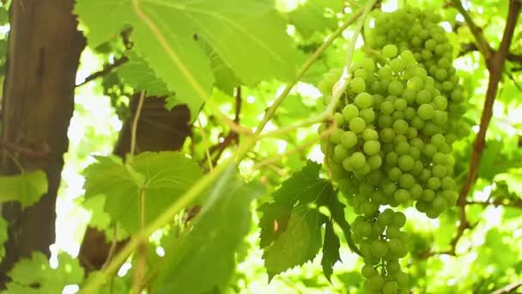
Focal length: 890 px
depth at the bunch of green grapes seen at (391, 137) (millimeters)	785
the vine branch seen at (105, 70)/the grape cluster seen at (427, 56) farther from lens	vine branch
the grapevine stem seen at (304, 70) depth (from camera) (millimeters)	810
